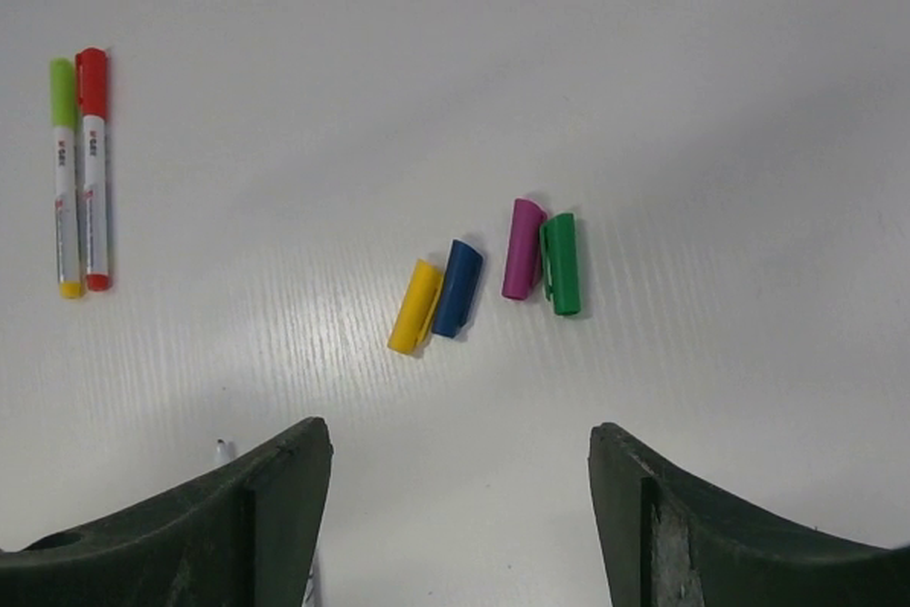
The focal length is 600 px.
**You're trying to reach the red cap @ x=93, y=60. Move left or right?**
left

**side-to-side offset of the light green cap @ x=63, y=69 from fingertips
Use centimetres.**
left 24.1 centimetres

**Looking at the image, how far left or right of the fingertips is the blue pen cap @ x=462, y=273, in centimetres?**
left 0.6 centimetres

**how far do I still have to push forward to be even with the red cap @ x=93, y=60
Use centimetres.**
26.4 centimetres

